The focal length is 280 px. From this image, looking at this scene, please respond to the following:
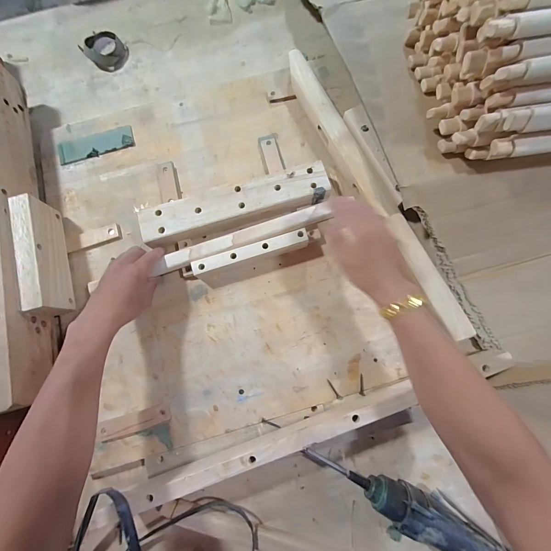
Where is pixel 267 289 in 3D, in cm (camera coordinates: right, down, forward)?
(-1.4, 2.2, 44.4)

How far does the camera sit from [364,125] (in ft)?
1.481

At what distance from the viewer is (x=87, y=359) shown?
0.310m

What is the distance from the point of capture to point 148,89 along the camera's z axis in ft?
1.842

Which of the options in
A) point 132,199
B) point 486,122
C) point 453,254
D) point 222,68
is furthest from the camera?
point 222,68

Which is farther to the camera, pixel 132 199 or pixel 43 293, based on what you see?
pixel 132 199

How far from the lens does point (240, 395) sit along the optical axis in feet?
1.353

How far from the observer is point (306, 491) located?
0.400m

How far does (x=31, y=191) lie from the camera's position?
46.5 centimetres

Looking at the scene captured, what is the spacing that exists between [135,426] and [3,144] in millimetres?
484

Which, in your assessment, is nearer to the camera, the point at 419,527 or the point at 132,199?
the point at 419,527

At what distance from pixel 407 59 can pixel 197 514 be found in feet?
2.490

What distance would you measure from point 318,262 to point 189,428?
1.034 ft

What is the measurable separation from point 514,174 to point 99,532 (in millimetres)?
796

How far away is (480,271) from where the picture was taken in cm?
45.2

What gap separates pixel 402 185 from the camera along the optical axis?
1.311 feet

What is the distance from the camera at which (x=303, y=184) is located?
438mm

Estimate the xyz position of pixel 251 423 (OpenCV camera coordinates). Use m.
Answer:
(-0.034, 0.214, 0.402)

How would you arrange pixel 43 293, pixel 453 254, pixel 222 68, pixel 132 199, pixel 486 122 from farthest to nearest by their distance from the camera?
pixel 222 68 → pixel 132 199 → pixel 453 254 → pixel 43 293 → pixel 486 122

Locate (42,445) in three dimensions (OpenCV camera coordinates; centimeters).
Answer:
(-22.0, 16.1, 26.2)

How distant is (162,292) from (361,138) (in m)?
0.409

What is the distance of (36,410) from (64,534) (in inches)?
4.49

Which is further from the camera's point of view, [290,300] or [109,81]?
[109,81]
